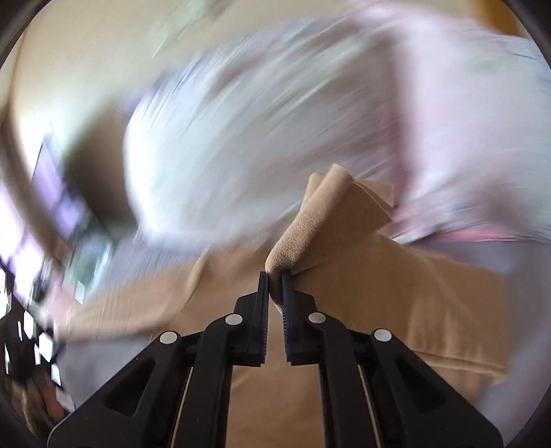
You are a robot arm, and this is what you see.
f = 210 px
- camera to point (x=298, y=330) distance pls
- The depth is 71 mm.
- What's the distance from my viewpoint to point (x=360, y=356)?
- It's about 61 mm away.
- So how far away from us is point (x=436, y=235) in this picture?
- 254 mm or so.
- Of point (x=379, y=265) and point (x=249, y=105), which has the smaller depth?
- Point (x=379, y=265), it seems.
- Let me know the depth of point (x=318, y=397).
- I'd say 154 mm.
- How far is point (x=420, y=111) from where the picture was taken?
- I'd estimate 199 mm.
